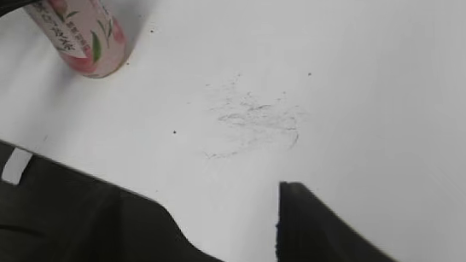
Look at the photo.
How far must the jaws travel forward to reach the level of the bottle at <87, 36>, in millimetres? 272 millimetres
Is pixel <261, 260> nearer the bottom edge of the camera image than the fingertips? yes
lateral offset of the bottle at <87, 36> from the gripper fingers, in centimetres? 9.4 centimetres left
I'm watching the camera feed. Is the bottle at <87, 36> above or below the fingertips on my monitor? above
